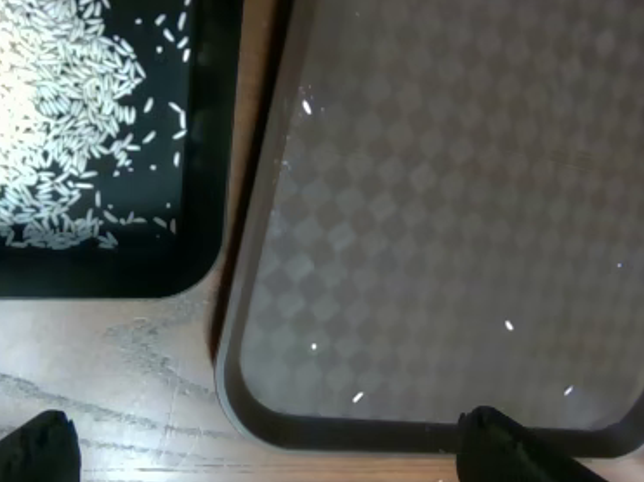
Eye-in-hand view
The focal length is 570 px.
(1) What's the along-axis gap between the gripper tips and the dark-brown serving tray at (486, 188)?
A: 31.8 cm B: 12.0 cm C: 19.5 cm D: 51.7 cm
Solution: C
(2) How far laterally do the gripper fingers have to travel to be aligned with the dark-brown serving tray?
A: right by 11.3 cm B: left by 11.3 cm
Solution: A
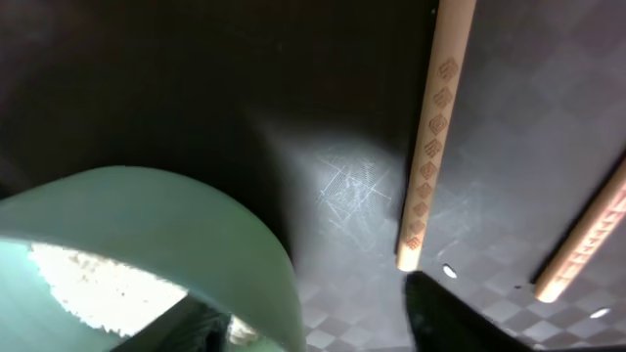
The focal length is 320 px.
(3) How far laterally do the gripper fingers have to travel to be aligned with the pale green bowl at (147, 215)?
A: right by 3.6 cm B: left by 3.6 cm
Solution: B
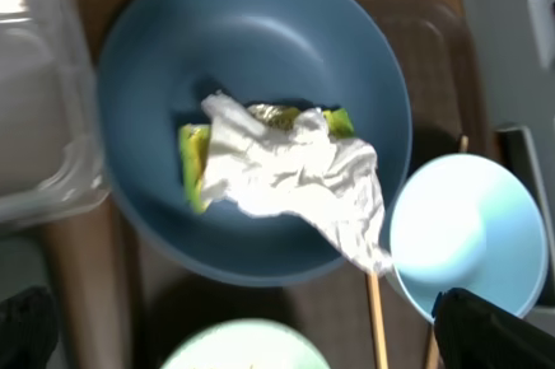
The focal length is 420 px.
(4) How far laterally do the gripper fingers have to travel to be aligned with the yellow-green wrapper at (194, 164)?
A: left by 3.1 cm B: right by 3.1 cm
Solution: A
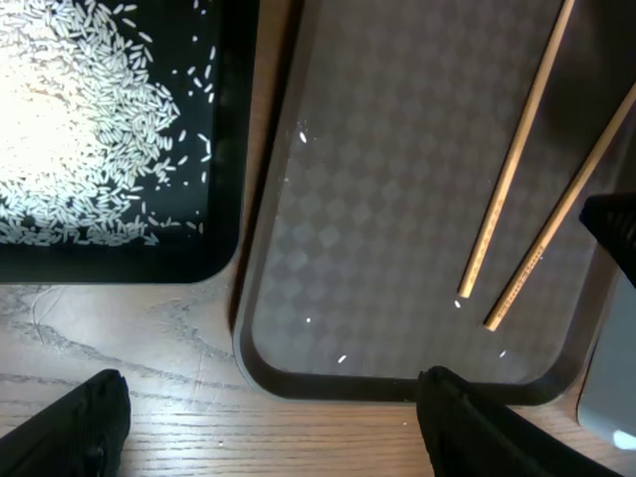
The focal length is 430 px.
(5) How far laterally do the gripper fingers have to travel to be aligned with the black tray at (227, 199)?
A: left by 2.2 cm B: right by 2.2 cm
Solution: A
